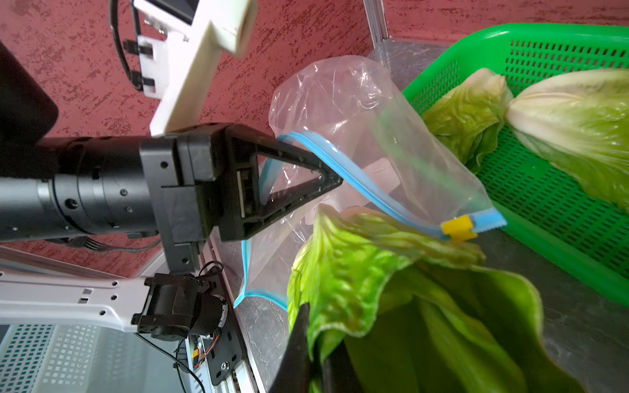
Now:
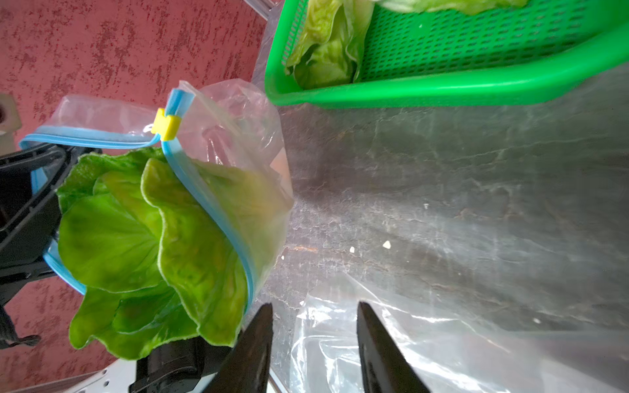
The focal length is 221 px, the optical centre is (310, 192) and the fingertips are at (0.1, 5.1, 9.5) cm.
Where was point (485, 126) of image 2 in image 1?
[558, 287]
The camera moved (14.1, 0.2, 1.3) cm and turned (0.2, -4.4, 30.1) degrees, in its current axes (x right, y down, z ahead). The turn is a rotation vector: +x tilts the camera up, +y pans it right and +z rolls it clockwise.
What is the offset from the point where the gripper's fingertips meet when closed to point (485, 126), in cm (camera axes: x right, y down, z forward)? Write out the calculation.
Same point in image 1: (558, 287)
Lens distortion: small
Corrected for the turn = (558, 287) rotated by (-0.2, 4.4, -30.1) degrees = (617, 142)
Parallax in x = 617 - 485 = 132 px
Pixels from centre = 617 - 310 = 307 px
Depth = (focal length × move right - pixels from centre × move ahead) / parallax = (221 × 14.1 - 307 × 1.3) / 132 = (3116.1 - 399.1) / 132 = 2717 / 132 = 20.6 cm
Right of the camera ≈ 16.3 cm
Down from the camera ≈ -5.8 cm
Offset = (right, down, depth) - fingertips = (16.3, -5.8, 20.6) - (0.1, 5.1, 9.5) = (16.2, -10.9, 11.1) cm
Between the fingers? no
